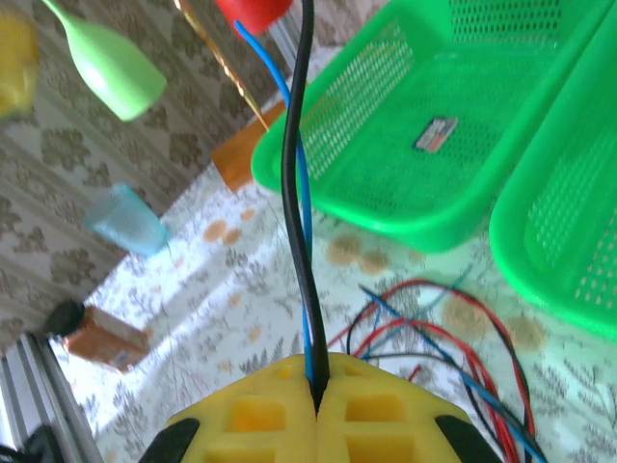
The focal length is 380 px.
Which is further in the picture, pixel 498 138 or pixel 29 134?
pixel 29 134

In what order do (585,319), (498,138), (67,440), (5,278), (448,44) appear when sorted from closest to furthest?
1. (585,319)
2. (498,138)
3. (67,440)
4. (448,44)
5. (5,278)

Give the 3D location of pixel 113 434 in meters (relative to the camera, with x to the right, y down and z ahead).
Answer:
(-0.214, 0.219, 0.402)

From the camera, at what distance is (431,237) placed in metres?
0.307

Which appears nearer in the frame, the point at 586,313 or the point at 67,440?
the point at 586,313

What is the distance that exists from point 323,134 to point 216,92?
351 millimetres

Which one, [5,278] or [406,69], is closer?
[406,69]

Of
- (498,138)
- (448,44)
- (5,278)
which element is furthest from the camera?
(5,278)

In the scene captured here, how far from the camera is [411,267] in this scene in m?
0.361

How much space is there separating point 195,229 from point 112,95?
8.15 inches

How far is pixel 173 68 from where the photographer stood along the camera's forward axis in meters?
0.654

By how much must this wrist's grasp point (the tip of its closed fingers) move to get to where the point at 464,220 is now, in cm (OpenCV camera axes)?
(10.7, -4.3, 17.2)

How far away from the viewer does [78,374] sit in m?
0.486

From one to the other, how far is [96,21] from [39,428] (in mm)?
561

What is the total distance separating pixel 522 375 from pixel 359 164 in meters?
0.298

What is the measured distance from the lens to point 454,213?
0.259m

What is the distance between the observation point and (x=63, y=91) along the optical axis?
55.4 cm

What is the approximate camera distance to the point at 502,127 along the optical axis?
406mm

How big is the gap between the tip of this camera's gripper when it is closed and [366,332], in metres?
0.259

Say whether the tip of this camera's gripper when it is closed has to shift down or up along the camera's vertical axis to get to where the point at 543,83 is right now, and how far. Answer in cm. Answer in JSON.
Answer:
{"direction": "up", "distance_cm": 15.0}

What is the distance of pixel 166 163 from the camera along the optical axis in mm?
692

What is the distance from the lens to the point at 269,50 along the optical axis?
77.7cm

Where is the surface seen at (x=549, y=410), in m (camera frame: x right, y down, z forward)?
(0.159, 0.120, 0.249)

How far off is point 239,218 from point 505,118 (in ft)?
1.158

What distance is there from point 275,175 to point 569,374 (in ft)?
0.995

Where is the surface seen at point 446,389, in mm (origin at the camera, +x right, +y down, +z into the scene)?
(103, 120, 284)

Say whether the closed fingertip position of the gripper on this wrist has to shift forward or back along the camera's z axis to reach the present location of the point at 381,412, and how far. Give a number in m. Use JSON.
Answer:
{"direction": "back", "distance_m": 0.021}
